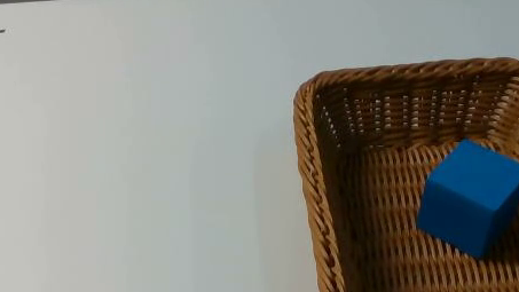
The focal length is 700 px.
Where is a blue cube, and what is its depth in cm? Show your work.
Pixel: (473, 190)
Opposite edges: (448, 242), (493, 152)
Size in the image = √((493 − 448)² + (242 − 152)²) = 101 px
Physical size ≈ 6.8 cm
Distance from the camera = focal length × physical size / size in the image = 700 × 6.8 / 101 = 47.1 cm
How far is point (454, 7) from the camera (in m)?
0.72
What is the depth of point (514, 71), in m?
0.54
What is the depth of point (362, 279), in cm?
48.9
